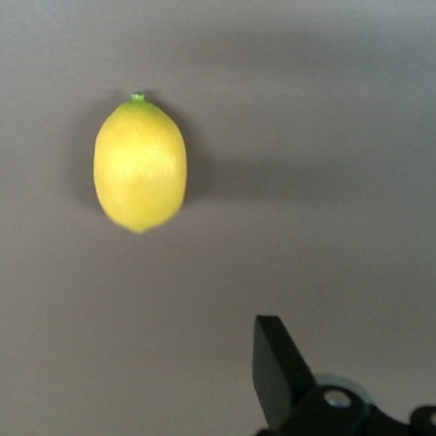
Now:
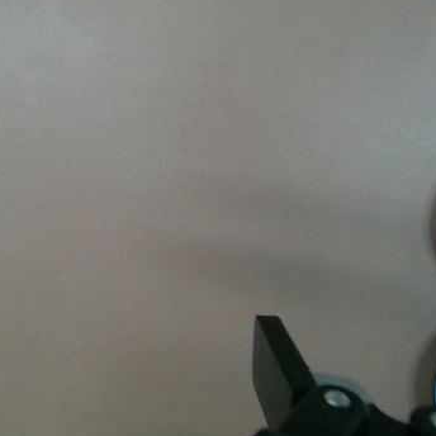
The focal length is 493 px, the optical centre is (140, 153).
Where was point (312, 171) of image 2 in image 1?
[359, 132]
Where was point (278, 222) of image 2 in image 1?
[313, 220]
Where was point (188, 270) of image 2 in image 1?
[186, 312]
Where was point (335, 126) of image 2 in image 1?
[390, 50]
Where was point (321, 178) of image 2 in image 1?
[375, 140]
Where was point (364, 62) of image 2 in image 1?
out of view
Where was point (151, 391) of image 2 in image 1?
out of view
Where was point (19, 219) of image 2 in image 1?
out of view
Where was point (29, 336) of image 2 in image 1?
out of view
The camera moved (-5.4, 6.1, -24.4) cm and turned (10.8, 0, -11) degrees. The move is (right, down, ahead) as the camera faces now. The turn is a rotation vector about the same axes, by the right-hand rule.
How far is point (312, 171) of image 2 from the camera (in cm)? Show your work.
In image 1: (359, 132)
Lens distortion: small
Without the rotation = (359, 132) rotated by (-10.8, 0, 11) degrees = (354, 268)
Parallax in y = 268 - 171 = 97 px
Pixels from centre = 268 - 153 = 115 px
Depth = (focal length * move down - pixels from centre * move ahead) / parallax = (493 * 6.1 - 115 * (-24.4)) / 97 = (3007.3 - (-2806)) / 97 = 5813.3 / 97 = 59.9 cm
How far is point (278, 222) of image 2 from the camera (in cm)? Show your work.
In image 1: (313, 220)
Lens distortion: small
Without the rotation = (313, 220) rotated by (-10.8, 0, 11) degrees = (296, 352)
Parallax in y = 352 - 222 = 130 px
Pixels from centre = 352 - 153 = 199 px
Depth = (focal length * move down - pixels from centre * move ahead) / parallax = (493 * 6.1 - 199 * (-24.4)) / 130 = (3007.3 - (-4855.6)) / 130 = 7862.9 / 130 = 60.5 cm
